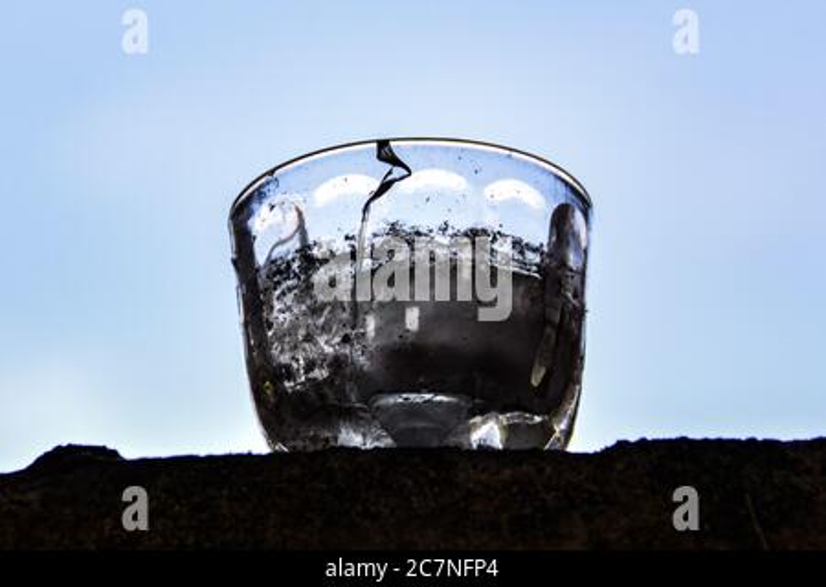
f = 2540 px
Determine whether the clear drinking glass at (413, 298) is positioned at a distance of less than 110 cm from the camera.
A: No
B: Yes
B
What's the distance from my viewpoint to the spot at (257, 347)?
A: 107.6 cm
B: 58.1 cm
B
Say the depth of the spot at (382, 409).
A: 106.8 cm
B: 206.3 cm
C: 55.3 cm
C
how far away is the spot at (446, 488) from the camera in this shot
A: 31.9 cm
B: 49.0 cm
B
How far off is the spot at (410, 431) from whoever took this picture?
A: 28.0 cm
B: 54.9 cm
B
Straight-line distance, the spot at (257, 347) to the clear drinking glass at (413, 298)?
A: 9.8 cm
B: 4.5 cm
B
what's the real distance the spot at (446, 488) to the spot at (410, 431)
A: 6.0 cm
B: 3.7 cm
A
